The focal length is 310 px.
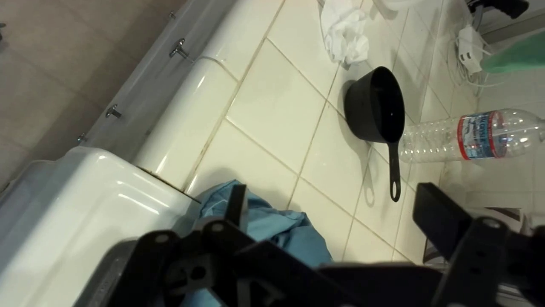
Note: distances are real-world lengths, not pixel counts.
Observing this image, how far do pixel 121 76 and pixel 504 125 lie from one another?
113.1cm

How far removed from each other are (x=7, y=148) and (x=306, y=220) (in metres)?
0.996

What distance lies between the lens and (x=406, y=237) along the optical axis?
497 millimetres

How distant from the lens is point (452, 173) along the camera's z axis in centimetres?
61.8

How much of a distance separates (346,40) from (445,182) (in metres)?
0.369

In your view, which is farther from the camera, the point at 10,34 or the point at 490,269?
the point at 10,34

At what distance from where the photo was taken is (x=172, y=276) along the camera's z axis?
0.097 meters

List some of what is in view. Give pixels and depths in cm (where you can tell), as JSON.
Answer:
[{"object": "cloth", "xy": [308, 240], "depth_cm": 27.2}, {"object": "black handled cup", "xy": [366, 106], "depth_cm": 39.0}, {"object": "clear bottle", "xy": [481, 135]}]

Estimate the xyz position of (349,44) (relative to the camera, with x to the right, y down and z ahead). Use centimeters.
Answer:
(9.8, -14.6, 41.1)

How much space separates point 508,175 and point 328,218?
49.0 cm

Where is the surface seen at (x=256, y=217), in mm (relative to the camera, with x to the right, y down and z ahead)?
(-15, 50, 253)

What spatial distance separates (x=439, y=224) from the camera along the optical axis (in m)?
0.137

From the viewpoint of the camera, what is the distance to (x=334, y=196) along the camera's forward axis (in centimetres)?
39.0

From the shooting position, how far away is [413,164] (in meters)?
0.532

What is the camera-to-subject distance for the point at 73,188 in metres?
0.205

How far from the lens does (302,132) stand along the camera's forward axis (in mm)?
361

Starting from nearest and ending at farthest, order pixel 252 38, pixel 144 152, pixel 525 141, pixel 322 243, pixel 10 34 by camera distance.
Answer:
pixel 144 152 → pixel 322 243 → pixel 252 38 → pixel 525 141 → pixel 10 34

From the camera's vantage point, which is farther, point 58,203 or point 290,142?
point 290,142
